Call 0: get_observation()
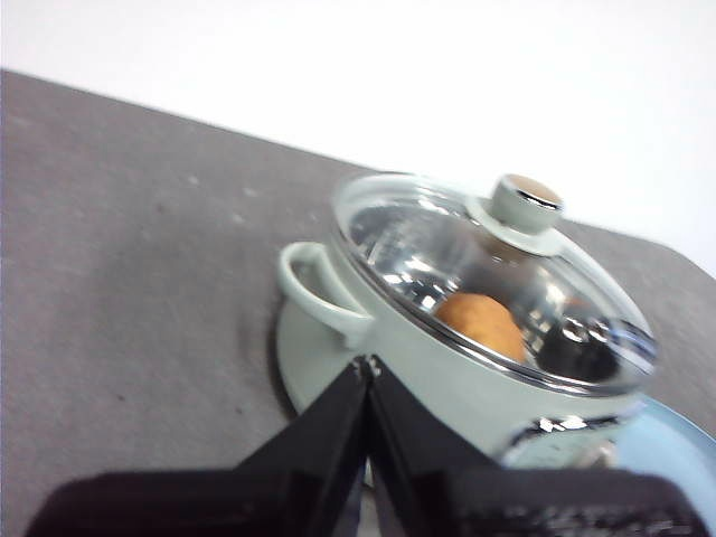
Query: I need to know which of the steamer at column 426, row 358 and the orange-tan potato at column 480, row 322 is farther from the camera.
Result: the orange-tan potato
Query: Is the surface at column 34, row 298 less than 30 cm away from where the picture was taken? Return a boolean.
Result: false
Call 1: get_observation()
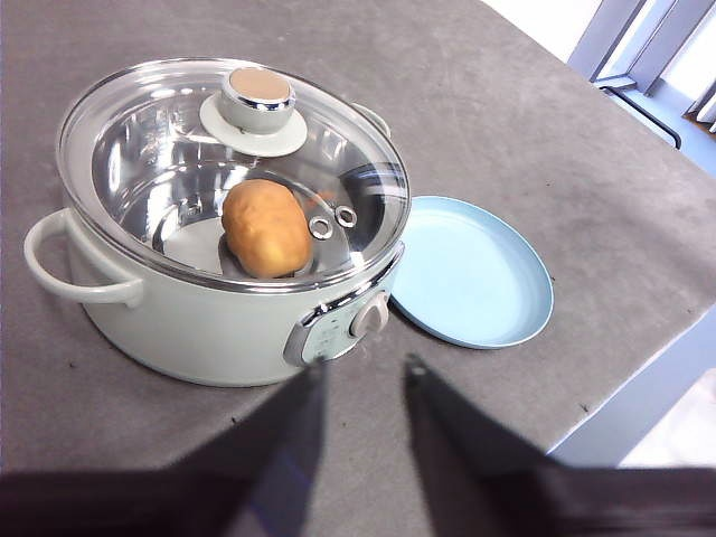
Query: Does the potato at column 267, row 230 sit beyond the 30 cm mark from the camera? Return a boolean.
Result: true
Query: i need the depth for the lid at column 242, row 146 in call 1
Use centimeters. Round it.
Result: 32 cm
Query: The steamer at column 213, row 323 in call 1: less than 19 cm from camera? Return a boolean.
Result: false
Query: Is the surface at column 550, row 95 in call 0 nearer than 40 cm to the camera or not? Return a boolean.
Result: false
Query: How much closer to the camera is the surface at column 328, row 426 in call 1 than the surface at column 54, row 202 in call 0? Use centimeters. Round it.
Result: 6 cm
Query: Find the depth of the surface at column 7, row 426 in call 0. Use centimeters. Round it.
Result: 28 cm
